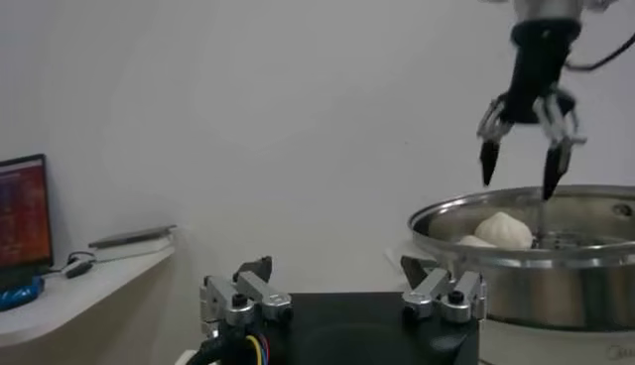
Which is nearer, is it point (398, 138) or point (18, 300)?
point (18, 300)

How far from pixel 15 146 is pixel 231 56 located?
51.0 centimetres

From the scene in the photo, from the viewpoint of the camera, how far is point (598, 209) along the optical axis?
43.6 cm

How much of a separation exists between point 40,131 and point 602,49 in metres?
1.177

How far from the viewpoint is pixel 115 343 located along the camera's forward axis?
2.445ft

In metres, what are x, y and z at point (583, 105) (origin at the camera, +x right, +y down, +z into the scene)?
(0.545, -0.168, 0.663)

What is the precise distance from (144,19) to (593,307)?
833 millimetres

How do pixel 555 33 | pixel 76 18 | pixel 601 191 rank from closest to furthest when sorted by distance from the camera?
pixel 555 33
pixel 601 191
pixel 76 18

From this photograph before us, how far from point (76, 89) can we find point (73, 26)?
12.7 cm

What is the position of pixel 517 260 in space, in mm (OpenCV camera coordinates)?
(175, 63, 285)

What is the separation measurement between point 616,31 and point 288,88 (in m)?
0.663

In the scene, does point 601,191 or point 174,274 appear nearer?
point 601,191

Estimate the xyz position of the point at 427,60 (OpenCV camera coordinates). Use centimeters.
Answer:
(22.2, -25.7, 66.1)

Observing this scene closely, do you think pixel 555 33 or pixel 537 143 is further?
pixel 537 143

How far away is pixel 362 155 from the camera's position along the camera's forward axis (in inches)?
26.94

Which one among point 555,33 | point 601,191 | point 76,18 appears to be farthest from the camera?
point 76,18

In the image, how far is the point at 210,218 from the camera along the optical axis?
70.7 cm

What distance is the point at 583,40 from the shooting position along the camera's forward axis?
25.56 inches

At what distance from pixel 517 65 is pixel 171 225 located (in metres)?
0.667

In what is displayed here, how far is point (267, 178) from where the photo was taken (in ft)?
2.278

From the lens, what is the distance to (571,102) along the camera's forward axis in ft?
1.146

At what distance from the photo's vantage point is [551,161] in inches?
13.90

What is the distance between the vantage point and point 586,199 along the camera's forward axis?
0.449 metres
